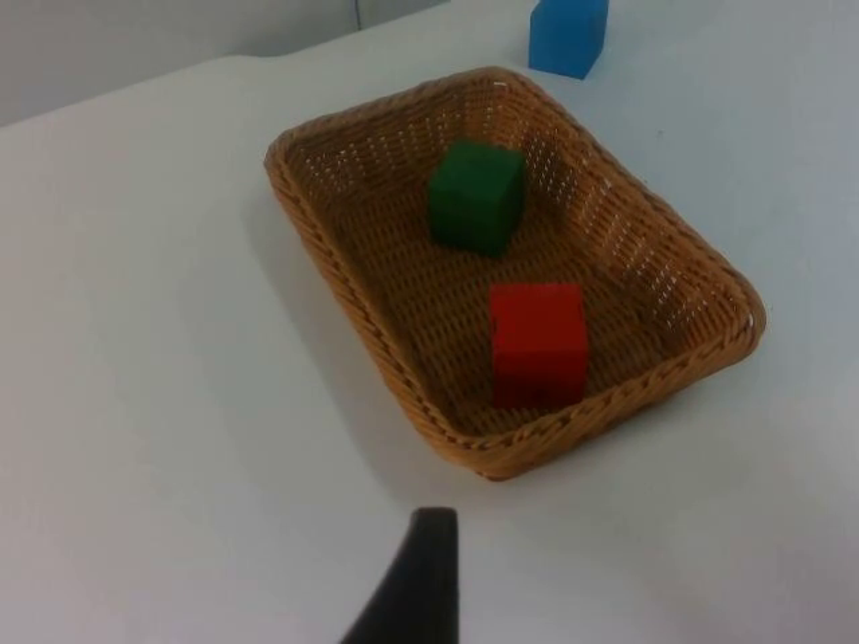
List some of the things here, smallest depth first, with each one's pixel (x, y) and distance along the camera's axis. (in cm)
1. red block: [540, 341]; 42.4 cm
2. brown wicker basket: [666, 311]; 48.2 cm
3. green block: [477, 193]; 50.2 cm
4. blue block: [567, 36]; 65.6 cm

